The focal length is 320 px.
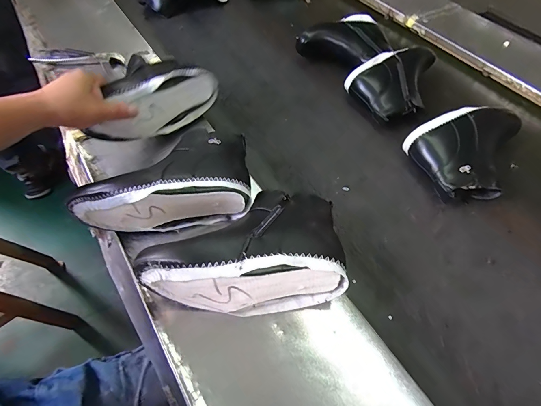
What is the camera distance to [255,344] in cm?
38.0

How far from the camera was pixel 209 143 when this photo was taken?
19.07 inches

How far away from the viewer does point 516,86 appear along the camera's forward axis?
725mm

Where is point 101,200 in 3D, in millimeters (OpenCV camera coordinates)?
(-215, -3, 403)

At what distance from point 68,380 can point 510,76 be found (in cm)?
104.9

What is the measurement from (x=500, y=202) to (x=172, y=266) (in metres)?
0.56

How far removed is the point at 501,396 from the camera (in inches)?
15.11

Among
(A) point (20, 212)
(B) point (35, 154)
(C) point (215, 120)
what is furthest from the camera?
(B) point (35, 154)

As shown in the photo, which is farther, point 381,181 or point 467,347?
point 381,181

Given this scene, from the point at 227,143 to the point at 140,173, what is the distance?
5.40 inches

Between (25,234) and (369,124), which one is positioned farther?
(25,234)

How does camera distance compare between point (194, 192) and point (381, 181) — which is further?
point (381, 181)

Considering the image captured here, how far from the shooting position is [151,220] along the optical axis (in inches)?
17.24

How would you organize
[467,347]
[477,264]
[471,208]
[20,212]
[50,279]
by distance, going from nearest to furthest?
1. [467,347]
2. [477,264]
3. [471,208]
4. [50,279]
5. [20,212]

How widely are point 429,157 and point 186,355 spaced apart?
19.47 inches

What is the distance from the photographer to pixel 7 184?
122.8cm

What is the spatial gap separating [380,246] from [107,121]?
0.46 metres

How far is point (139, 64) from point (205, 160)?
0.875 ft

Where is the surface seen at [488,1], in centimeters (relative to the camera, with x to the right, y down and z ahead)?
(144.3, -133.2, 210.2)

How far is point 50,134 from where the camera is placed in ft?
4.46

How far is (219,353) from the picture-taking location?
0.38 metres

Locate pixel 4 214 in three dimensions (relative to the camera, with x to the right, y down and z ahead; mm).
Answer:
(-1057, 44, 1259)

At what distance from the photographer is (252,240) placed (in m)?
0.36
